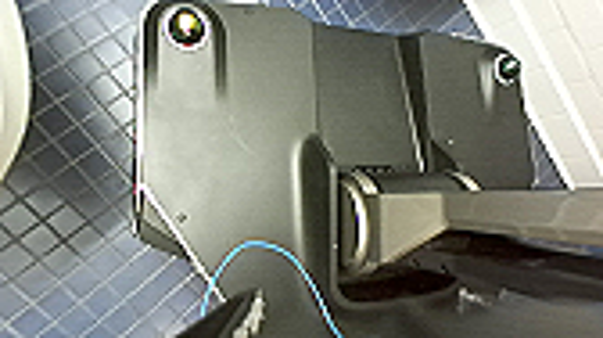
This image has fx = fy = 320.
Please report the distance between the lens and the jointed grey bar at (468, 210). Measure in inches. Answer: 10.0 in, roughly.
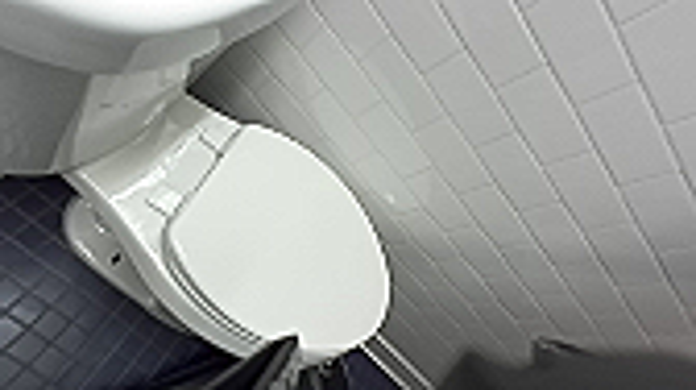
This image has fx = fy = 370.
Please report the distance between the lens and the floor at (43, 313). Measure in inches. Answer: 30.1 in, roughly.
